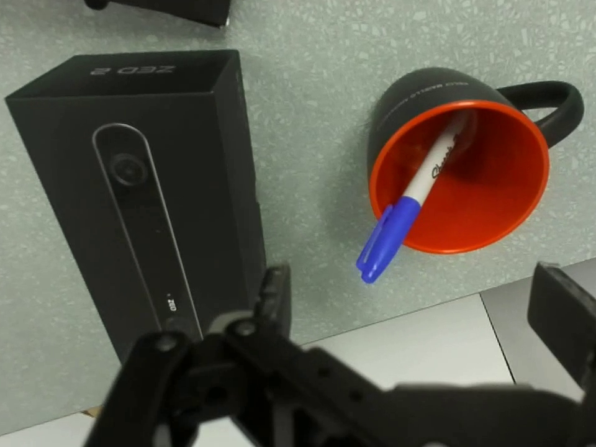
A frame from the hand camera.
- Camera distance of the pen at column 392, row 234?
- 22.6 centimeters
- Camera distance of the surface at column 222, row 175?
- 24.2 centimeters
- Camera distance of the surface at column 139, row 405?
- 9.0 centimeters
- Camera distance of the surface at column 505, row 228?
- 23.4 centimeters
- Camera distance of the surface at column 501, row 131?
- 24.1 centimeters
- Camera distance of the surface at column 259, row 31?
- 27.4 centimeters
